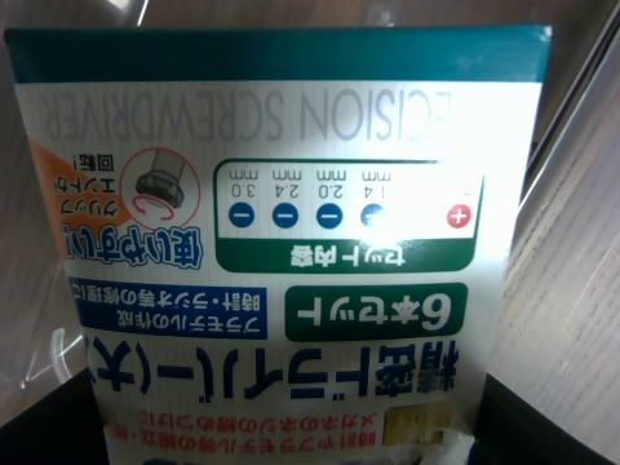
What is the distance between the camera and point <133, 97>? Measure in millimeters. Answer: It's 57 mm away.
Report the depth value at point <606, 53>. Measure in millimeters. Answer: Maybe 141 mm.
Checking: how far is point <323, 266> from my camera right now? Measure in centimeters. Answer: The depth is 6.5 cm.
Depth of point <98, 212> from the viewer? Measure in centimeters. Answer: About 6.2 cm from the camera.
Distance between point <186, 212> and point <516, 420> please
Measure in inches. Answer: 2.4 in
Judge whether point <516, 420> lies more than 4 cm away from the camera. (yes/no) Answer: Yes.
